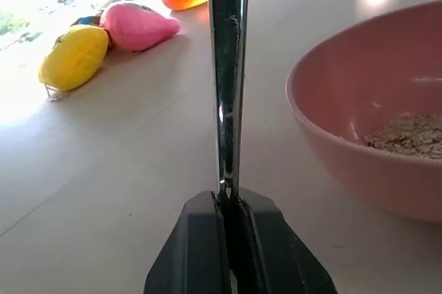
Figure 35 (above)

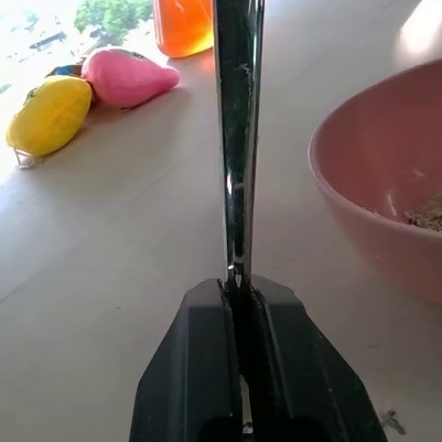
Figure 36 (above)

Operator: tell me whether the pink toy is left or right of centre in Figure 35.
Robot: Left.
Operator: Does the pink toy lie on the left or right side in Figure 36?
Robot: Left.
